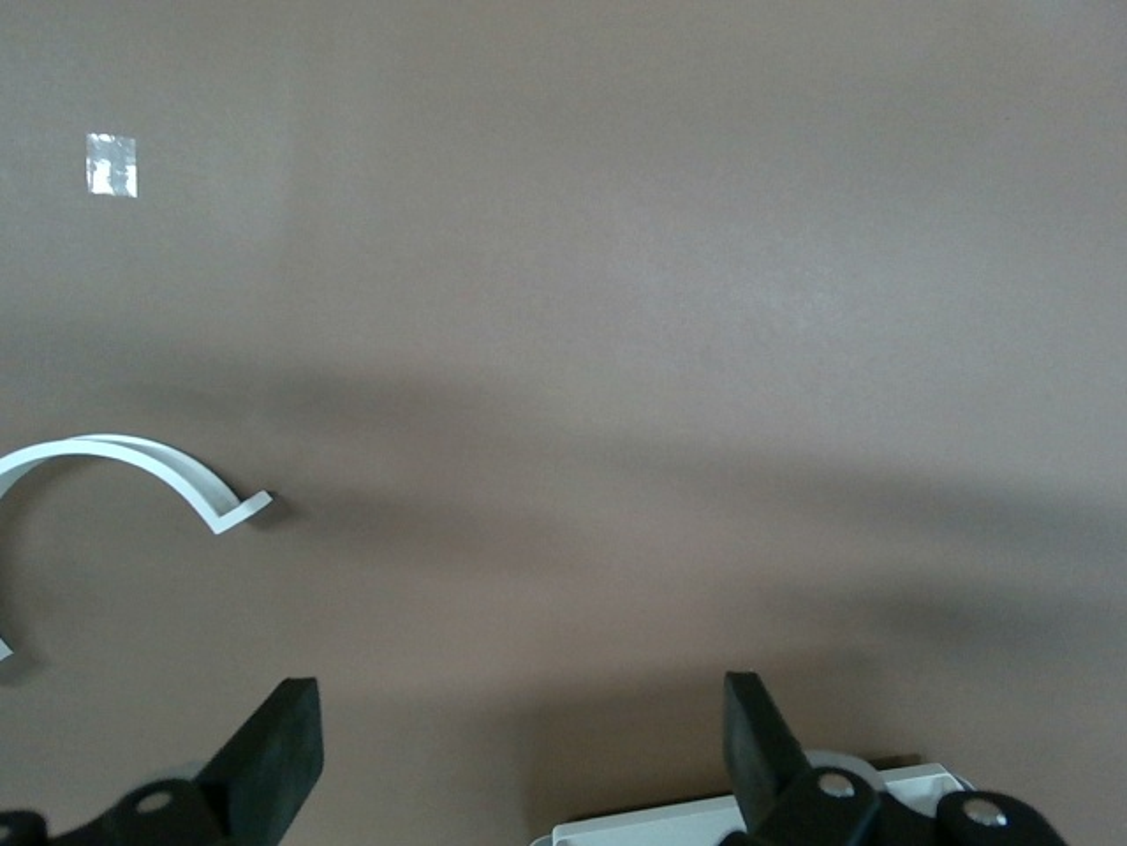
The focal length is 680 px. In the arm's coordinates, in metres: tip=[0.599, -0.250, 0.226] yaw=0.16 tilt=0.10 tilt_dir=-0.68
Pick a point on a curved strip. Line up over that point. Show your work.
Curved strip: at (205, 492)
Going straight down, the gripper lands at: (522, 473)
Offset right in the image ≈ -0.171 m
Offset up in the image ≈ -0.002 m
Image right, in the arm's axes = (cos(yaw), sin(yaw)) = (cos(0.16), sin(0.16)) = (0.987, 0.159)
Image up, in the arm's axes = (-sin(yaw), cos(yaw)) = (-0.159, 0.987)
Move = offset right · image right + offset up · image up = -0.171 · (0.987, 0.159) + (-0.002) · (-0.159, 0.987) = (-0.168, -0.029) m
Goal = tip + move = (0.599, -0.250) + (-0.168, -0.029) = (0.431, -0.279) m
Length of the move = √((-0.168)² + (-0.029)²) = 0.170 m
Lined up to begin with (within 0.02 m)? 0.170 ≥ 0.02, so no
